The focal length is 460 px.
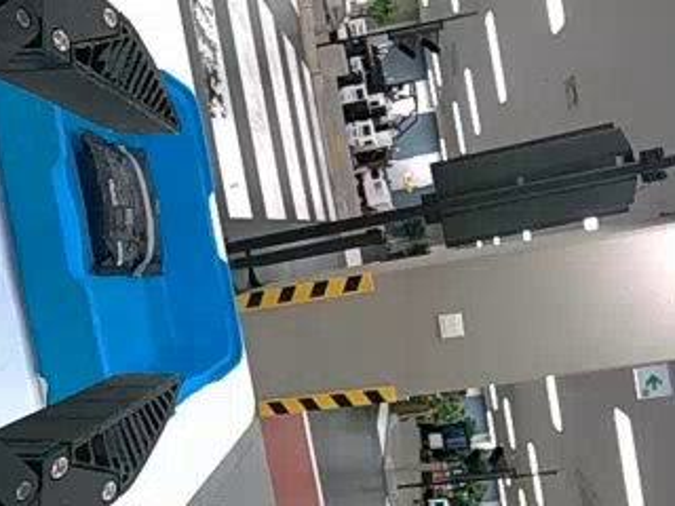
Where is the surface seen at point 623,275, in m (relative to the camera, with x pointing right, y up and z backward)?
(1.454, -0.113, -2.295)

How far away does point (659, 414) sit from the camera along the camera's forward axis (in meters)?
3.457

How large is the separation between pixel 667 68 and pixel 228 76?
273.2 centimetres

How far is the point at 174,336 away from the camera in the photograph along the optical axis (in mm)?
526

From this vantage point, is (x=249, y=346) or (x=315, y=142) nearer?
(x=249, y=346)

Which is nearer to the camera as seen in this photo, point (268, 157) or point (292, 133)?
point (268, 157)

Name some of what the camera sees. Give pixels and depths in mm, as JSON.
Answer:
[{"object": "bin", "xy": [195, 327], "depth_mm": 529}]

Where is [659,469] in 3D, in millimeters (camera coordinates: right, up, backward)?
(2558, -1723, -3580)

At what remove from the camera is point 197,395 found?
1.914 feet

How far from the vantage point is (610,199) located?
5.502ft

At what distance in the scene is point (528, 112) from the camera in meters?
5.478

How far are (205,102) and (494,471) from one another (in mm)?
6832

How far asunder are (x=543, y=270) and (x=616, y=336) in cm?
49.7

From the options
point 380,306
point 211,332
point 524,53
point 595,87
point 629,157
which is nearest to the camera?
point 211,332

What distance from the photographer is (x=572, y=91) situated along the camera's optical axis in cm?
408.9

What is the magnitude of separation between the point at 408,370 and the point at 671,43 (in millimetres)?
2425

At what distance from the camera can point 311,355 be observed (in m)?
2.575

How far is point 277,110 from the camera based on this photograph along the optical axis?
4.253 meters
